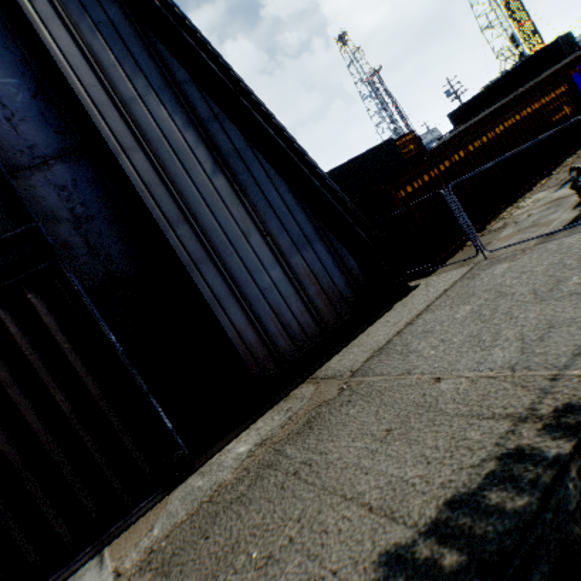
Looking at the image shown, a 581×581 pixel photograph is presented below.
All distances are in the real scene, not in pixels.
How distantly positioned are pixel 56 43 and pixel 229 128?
144 inches

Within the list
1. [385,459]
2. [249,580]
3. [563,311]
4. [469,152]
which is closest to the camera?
[249,580]

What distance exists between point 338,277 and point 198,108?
486 centimetres

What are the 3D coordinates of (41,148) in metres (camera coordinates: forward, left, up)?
(8.16, 4.51, 2.59)

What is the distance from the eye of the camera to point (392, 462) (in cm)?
481

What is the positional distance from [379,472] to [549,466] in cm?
171

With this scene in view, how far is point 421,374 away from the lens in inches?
251

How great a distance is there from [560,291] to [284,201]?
5907 mm

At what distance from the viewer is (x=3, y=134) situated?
7926 mm

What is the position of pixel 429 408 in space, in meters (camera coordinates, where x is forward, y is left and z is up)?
(5.39, -1.63, -1.37)

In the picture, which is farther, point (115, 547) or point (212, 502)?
point (115, 547)

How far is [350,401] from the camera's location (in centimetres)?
695

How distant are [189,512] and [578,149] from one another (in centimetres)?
1988

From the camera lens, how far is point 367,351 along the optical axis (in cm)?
868

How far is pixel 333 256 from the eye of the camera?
1053 cm

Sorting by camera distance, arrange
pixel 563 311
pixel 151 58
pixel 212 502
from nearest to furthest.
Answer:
1. pixel 563 311
2. pixel 212 502
3. pixel 151 58

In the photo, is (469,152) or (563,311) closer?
(563,311)

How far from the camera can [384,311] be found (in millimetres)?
10493

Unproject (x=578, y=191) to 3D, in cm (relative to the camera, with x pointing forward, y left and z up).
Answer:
(1042, -667, 232)

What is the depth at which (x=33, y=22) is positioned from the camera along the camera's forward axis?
27.9ft

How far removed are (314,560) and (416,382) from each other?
281 centimetres

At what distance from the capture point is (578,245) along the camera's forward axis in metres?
7.43

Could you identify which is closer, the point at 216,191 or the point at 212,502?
the point at 212,502
